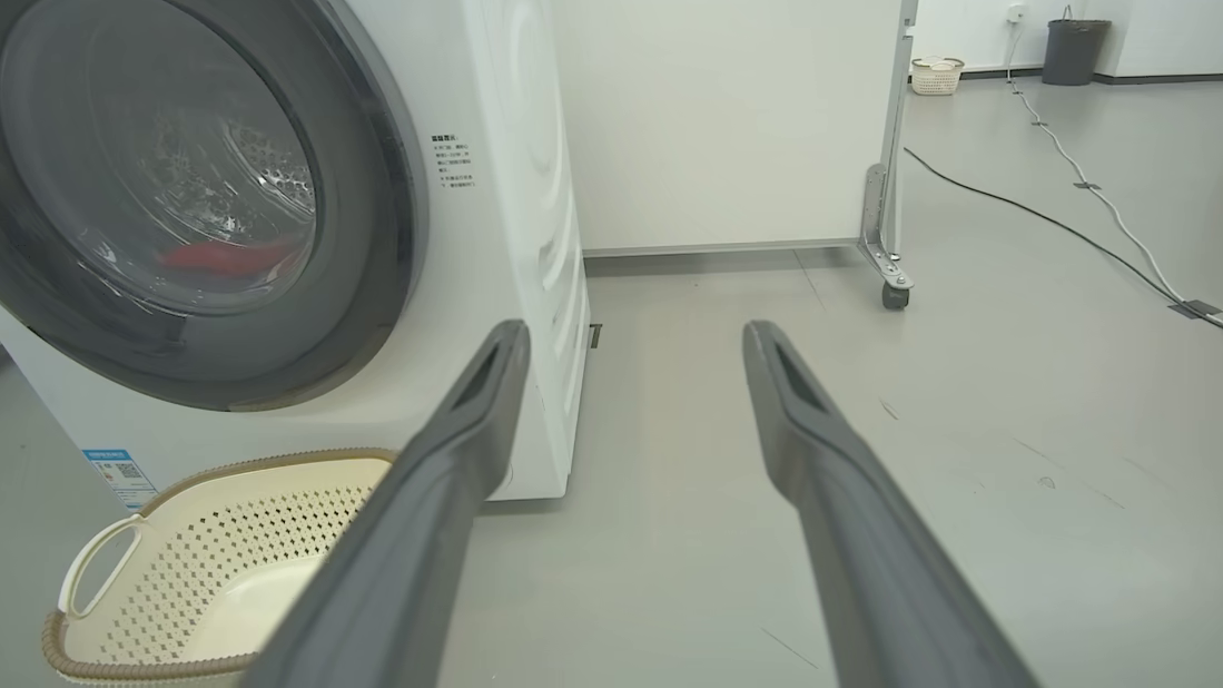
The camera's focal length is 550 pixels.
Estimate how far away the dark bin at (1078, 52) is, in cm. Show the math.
Physical size ≈ 27.1 cm
Edge pixels: (1046, 48), (1100, 55)
Size in the image = √((1100 - 1046)² + (55 - 48)²) = 54 px
Distance from the camera = focal length · physical size / size in the image = 550 · 27.1 / 54 = 276.0 cm
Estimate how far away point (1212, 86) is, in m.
2.518
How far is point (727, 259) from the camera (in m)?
1.325
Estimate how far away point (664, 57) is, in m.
0.972
